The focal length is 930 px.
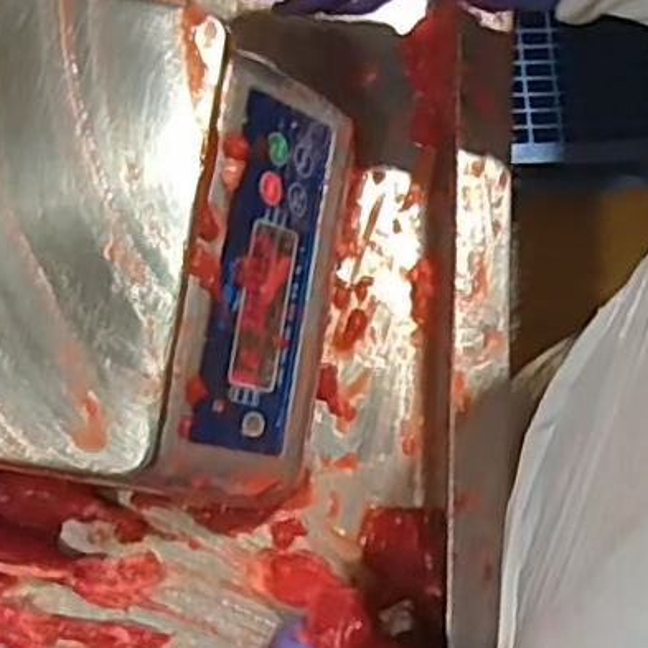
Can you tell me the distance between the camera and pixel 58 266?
16.38 inches

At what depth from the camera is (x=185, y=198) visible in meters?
0.430

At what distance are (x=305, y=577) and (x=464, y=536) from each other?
89 millimetres

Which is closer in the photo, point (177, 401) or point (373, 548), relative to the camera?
point (177, 401)

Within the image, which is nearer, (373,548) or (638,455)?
(638,455)

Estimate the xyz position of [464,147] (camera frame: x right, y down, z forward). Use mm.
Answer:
(80, -101, 523)

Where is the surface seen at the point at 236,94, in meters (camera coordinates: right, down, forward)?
(-0.045, -0.119, 0.473)

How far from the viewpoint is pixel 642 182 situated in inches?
51.48

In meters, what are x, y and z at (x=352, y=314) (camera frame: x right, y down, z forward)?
(0.016, -0.006, 0.547)

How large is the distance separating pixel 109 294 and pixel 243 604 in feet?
0.668

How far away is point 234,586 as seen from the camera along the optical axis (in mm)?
521

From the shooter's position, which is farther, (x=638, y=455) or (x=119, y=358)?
(x=119, y=358)

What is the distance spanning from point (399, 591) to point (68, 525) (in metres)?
0.187

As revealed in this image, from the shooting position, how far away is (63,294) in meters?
0.415

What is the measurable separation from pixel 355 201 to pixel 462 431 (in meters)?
0.151

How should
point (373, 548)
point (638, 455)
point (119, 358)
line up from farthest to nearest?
point (373, 548)
point (119, 358)
point (638, 455)

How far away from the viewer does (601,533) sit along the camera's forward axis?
0.814ft

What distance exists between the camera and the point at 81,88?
0.435 m

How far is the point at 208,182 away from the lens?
0.447 m

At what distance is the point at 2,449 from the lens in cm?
40.6

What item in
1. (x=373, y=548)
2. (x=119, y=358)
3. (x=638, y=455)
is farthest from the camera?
(x=373, y=548)

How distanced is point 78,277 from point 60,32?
0.122m

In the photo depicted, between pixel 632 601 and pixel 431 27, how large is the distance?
0.412m
